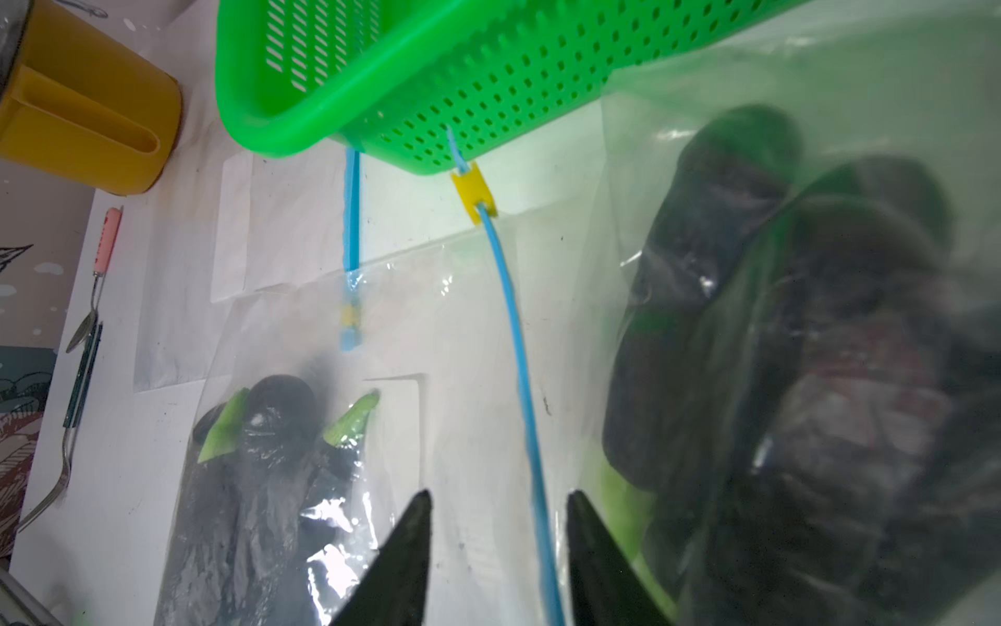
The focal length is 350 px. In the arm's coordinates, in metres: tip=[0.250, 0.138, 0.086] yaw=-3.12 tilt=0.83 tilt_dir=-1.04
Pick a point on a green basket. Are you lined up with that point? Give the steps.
Green basket: pixel (366, 72)
Spot straight below the gripper: (577, 465)
Error right in the image: about -0.034 m
Error up in the image: about 0.124 m
Image right, in the arm's axes = (cos(yaw), sin(yaw)) = (cos(-3.12), sin(-3.12)) = (-1.000, -0.022)
Image up, in the arm's axes = (-sin(yaw), cos(yaw)) = (0.022, -1.000)
Move = error right * image right + error up * image up = -0.034 * (-1.000, -0.022) + 0.124 * (0.022, -1.000) = (0.037, -0.123) m
New position = tip + move = (0.250, 0.138) + (0.037, -0.123) = (0.287, 0.015) m
Distance to move = sqrt(0.037^2 + (-0.123)^2) = 0.128 m
Lined up (within 0.02 m)? 0.128 >= 0.02, so no
